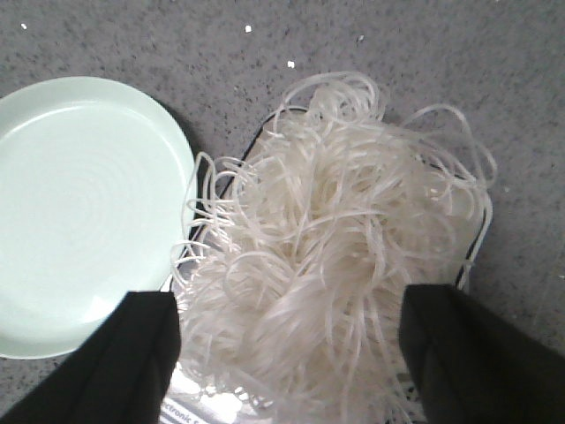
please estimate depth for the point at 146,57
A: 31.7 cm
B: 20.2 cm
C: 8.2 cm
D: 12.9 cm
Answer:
A
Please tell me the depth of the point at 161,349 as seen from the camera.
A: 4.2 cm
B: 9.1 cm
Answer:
B
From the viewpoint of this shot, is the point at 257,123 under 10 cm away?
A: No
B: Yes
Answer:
A
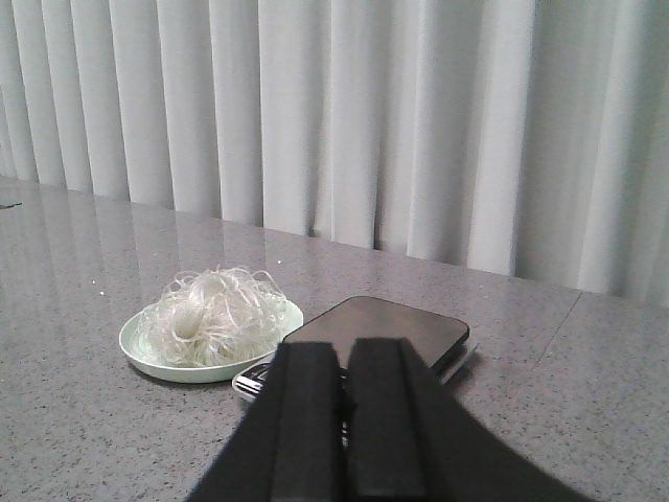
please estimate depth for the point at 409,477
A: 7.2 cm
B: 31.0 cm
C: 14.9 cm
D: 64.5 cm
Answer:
A
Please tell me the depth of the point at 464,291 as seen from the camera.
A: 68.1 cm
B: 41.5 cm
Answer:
A
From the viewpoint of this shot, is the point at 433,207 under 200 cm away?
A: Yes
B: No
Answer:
A
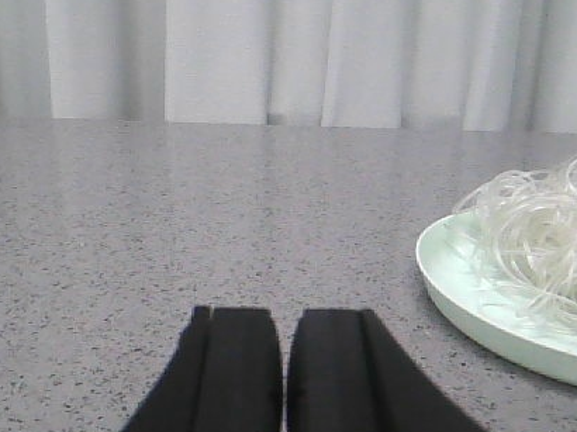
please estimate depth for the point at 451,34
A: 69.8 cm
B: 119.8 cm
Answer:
A
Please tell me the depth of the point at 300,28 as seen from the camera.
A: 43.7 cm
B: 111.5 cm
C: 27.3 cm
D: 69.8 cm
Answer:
D
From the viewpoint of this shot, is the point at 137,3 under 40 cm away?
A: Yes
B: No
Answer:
B
